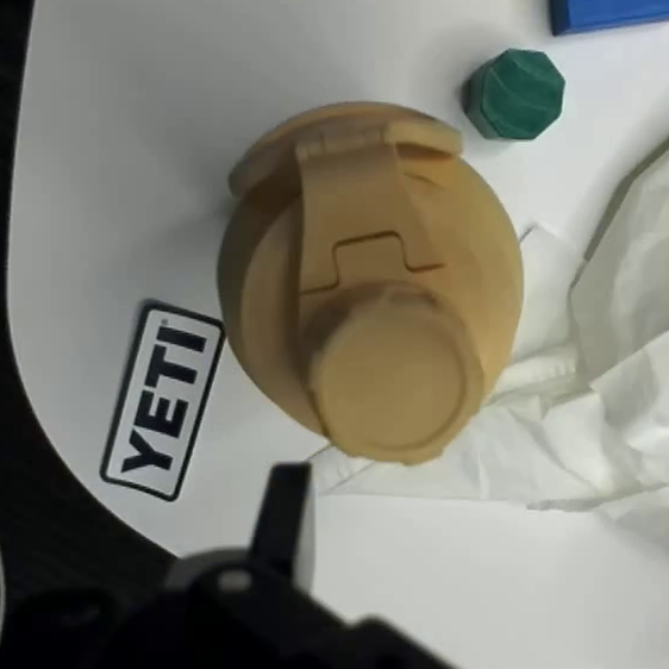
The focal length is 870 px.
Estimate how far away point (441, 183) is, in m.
0.224
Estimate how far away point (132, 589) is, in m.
1.418
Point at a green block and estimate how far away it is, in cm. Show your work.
Location: (514, 94)
Edges: (475, 128), (554, 65)
Apparent size = √((554 - 475)² + (128 - 65)²) = 101 px
True size ≈ 4.6 cm
Depth = focal length · true size / apparent size = 870 · 4.6 / 101 = 39.6 cm
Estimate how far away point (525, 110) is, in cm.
40.7
